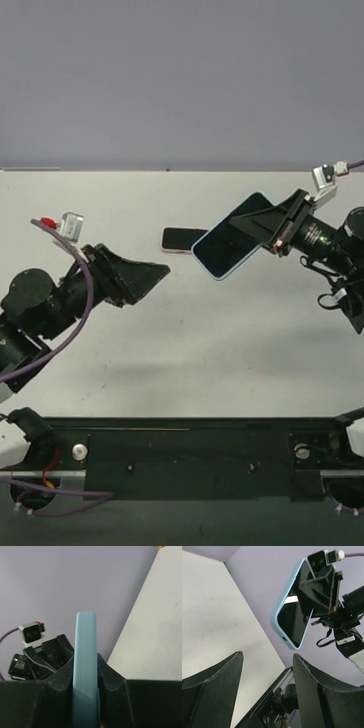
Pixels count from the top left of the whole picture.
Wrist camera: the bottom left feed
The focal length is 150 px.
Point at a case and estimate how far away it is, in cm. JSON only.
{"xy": [85, 633], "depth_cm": 9.4}
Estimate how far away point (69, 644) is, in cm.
35.3
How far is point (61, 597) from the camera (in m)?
0.755
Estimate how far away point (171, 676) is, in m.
0.467
